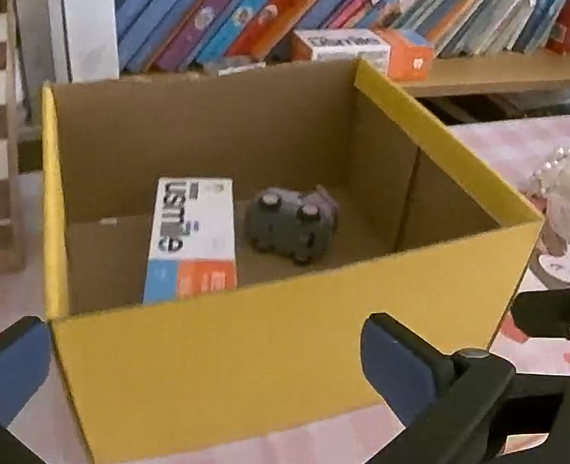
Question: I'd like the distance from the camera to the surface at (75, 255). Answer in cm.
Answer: 39.7 cm

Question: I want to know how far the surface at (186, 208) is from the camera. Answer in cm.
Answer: 38.1 cm

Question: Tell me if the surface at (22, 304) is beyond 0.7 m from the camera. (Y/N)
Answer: N

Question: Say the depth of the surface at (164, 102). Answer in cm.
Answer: 38.5 cm

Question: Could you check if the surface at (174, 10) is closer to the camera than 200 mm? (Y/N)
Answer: N

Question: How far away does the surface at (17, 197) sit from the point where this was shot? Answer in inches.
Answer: 13.8 in

